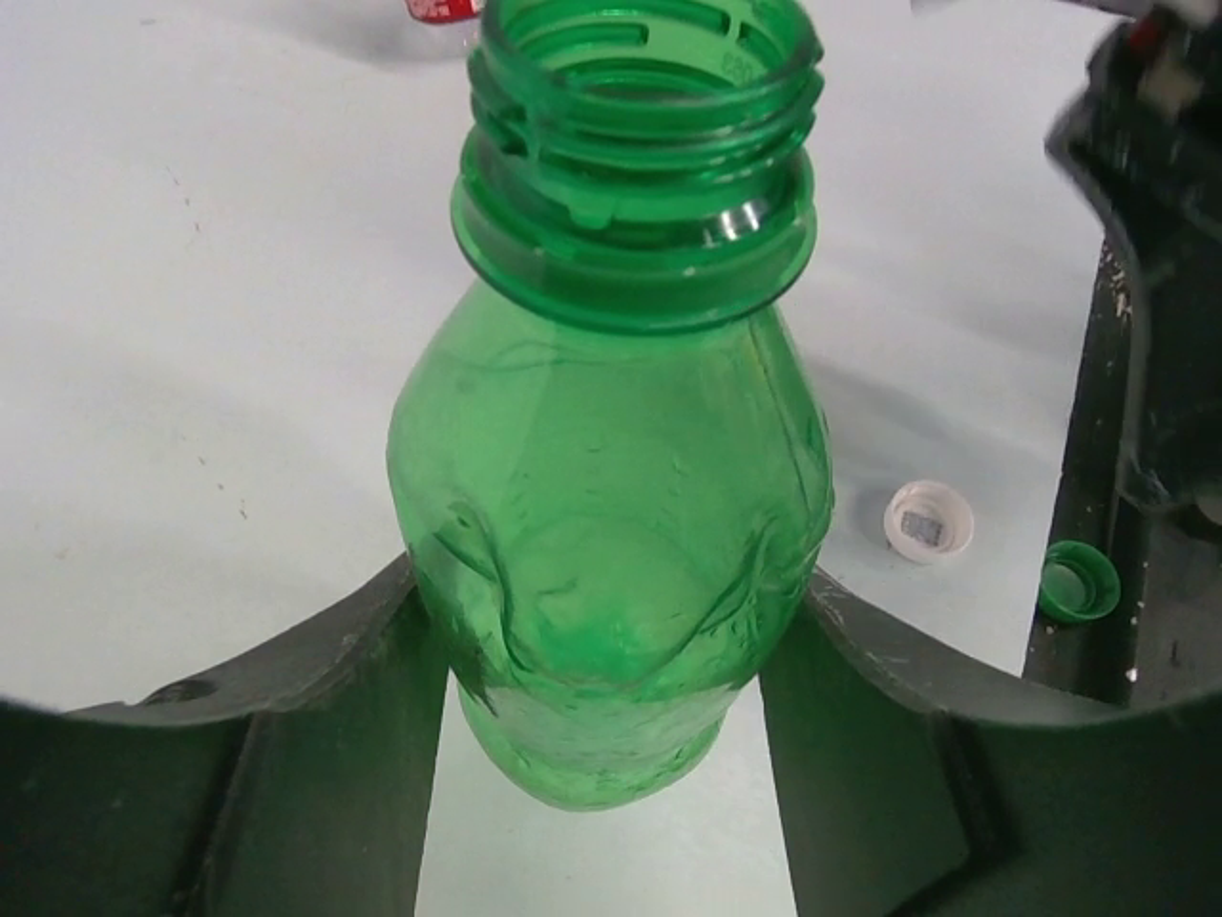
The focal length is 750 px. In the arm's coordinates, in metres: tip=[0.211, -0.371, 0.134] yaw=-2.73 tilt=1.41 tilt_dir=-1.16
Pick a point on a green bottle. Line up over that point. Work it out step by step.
Green bottle: at (608, 457)
Going straight down, the gripper lands at: (609, 694)
Gap right in the image: about 0.001 m
Gap up in the image: about -0.019 m, after correcting for the viewing angle (in raw pixels, the point is above the landing spot)
Image right, in the arm's axes = (cos(yaw), sin(yaw)) = (cos(-2.73), sin(-2.73)) = (-0.916, -0.400)
Image up, in the arm's axes = (-sin(yaw), cos(yaw)) = (0.400, -0.916)
Move = gap right * image right + gap up * image up = 0.001 * (-0.916, -0.400) + (-0.019) * (0.400, -0.916) = (-0.009, 0.017) m
New position = tip + move = (0.211, -0.371) + (-0.009, 0.017) = (0.202, -0.354) m
Length of the move = sqrt((-0.009)^2 + 0.017^2) = 0.019 m
Lined up before moving (within 0.02 m)? 0.019 < 0.02, so yes
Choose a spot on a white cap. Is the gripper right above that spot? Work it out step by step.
White cap: at (927, 520)
Going straight down, the gripper lands at: (609, 694)
Gap right in the image: about 0.121 m
Gap up in the image: about 0.064 m
Image right, in the arm's axes = (cos(yaw), sin(yaw)) = (cos(-2.73), sin(-2.73)) = (-0.916, -0.400)
Image up, in the arm's axes = (-sin(yaw), cos(yaw)) = (0.400, -0.916)
Move = gap right * image right + gap up * image up = 0.121 * (-0.916, -0.400) + 0.064 * (0.400, -0.916) = (-0.085, -0.107) m
New position = tip + move = (0.211, -0.371) + (-0.085, -0.107) = (0.126, -0.478) m
Length of the move = sqrt((-0.085)^2 + (-0.107)^2) = 0.137 m
Lined up (within 0.02 m)? 0.137 >= 0.02, so no
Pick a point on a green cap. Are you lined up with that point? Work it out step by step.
Green cap: at (1079, 581)
Going straight down, the gripper lands at: (609, 694)
Gap right in the image: about 0.179 m
Gap up in the image: about 0.043 m
Image right, in the arm's axes = (cos(yaw), sin(yaw)) = (cos(-2.73), sin(-2.73)) = (-0.916, -0.400)
Image up, in the arm's axes = (-sin(yaw), cos(yaw)) = (0.400, -0.916)
Move = gap right * image right + gap up * image up = 0.179 * (-0.916, -0.400) + 0.043 * (0.400, -0.916) = (-0.147, -0.111) m
New position = tip + move = (0.211, -0.371) + (-0.147, -0.111) = (0.064, -0.482) m
Length of the move = sqrt((-0.147)^2 + (-0.111)^2) = 0.184 m
Lined up (within 0.02 m)? 0.184 >= 0.02, so no
